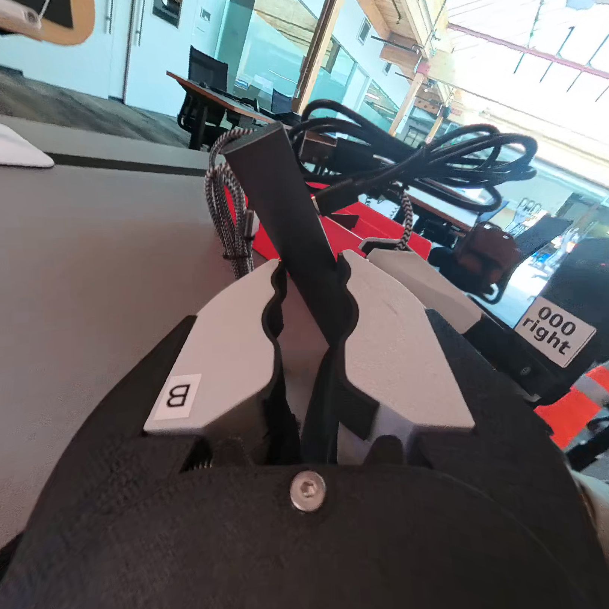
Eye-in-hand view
In the depth comparison of the point at <163, 413> and the point at <247, 139>, the closer one is the point at <163, 413>.
A string stretched from the point at <528, 53> to the point at <84, 211> would measure six hundred forty-seven centimetres.
Comparing how far the point at <526, 415> and the point at <84, 211> are from the camera, the nearer is the point at <526, 415>.
Looking at the point at <479, 565> and the point at <528, 53>, what sits nearer the lens is the point at <479, 565>.
In this image, the depth of the point at <86, 233> is roughly thirty-two centimetres.
